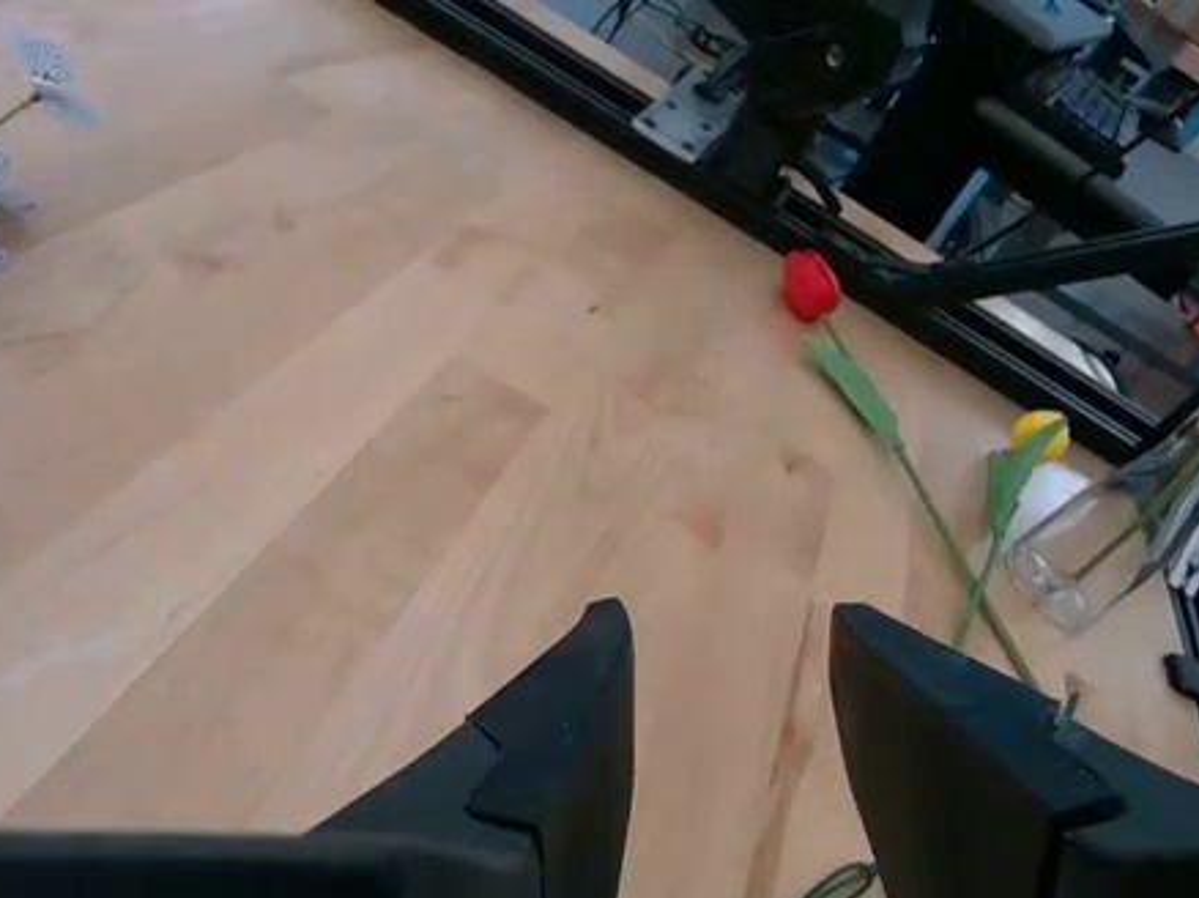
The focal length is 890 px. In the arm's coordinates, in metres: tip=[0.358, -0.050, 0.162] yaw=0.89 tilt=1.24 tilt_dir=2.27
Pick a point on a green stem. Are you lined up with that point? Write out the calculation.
Green stem: at (940, 521)
Going straight down, the gripper lands: below the picture
Offset right in the picture ≈ 0.236 m
Offset up in the picture ≈ 0.273 m
Picture right, in the arm's axes = (cos(yaw), sin(yaw)) = (cos(0.89), sin(0.89)) = (0.629, 0.777)
Picture up, in the arm's axes = (-sin(yaw), cos(yaw)) = (-0.777, 0.629)
Move = offset right × picture right + offset up × picture up = 0.236 × (0.629, 0.777) + 0.273 × (-0.777, 0.629) = (-0.064, 0.355) m
Target = tip + move = (0.358, -0.050) + (-0.064, 0.355) = (0.294, 0.305) m
Distance to move = √((-0.064)² + 0.355²) = 0.361 m
Lined up (within 0.02 m)? 0.361 ≥ 0.02, so no
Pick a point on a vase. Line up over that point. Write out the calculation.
Vase: at (1126, 529)
Going straight down, the gripper lands: below the picture
Offset right in the picture ≈ 0.316 m
Offset up in the picture ≈ 0.263 m
Picture right, in the arm's axes = (cos(yaw), sin(yaw)) = (cos(0.89), sin(0.89)) = (0.629, 0.777)
Picture up, in the arm's axes = (-sin(yaw), cos(yaw)) = (-0.777, 0.629)
Move = offset right × picture right + offset up × picture up = 0.316 × (0.629, 0.777) + 0.263 × (-0.777, 0.629) = (-0.006, 0.411) m
Target = tip + move = (0.358, -0.050) + (-0.006, 0.411) = (0.352, 0.361) m
Distance to move = √((-0.006)² + 0.411²) = 0.411 m
Lined up to begin with (within 0.02 m)? 0.411 ≥ 0.02, so no
